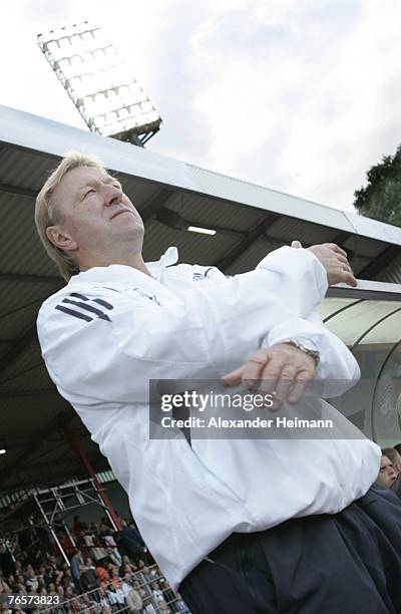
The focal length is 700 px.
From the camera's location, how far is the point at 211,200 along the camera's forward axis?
13.1 m

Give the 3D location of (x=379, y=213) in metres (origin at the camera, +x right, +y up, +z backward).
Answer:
(11.96, 6.26, -47.09)

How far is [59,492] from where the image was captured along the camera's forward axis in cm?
2384

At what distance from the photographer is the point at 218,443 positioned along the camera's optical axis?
1465mm

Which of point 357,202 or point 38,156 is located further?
point 357,202

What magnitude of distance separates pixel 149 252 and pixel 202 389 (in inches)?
537

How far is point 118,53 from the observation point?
997 inches

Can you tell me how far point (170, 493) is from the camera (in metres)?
1.47

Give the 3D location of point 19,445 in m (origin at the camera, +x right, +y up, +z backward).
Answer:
(-6.57, -5.04, -25.58)

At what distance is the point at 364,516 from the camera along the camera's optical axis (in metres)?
1.51

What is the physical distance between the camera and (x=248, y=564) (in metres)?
1.43

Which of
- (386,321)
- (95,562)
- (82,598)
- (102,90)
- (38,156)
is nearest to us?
(386,321)

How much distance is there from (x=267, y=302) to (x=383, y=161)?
49135 millimetres

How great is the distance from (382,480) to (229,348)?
2893mm

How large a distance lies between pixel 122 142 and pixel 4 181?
1916 millimetres

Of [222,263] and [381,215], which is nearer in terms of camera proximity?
[222,263]

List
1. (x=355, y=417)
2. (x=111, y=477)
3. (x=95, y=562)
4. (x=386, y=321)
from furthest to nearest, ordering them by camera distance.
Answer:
(x=111, y=477) > (x=95, y=562) > (x=386, y=321) > (x=355, y=417)

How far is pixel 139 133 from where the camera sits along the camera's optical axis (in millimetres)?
28297

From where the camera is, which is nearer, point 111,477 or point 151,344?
point 151,344

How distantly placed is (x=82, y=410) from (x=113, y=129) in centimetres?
2662

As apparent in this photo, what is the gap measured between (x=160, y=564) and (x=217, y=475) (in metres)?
0.29

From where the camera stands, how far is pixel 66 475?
3141 cm

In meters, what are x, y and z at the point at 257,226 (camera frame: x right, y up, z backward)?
(1.29, 1.84, -16.05)
